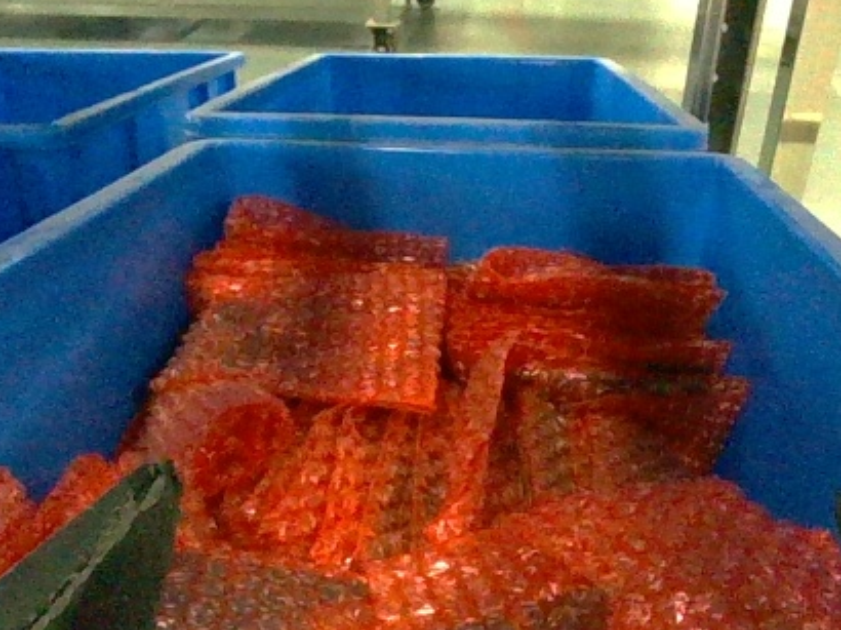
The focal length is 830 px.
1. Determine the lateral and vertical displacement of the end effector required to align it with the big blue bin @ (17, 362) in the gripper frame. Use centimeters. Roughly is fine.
left: 17, down: 11
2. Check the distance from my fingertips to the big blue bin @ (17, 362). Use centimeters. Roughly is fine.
28
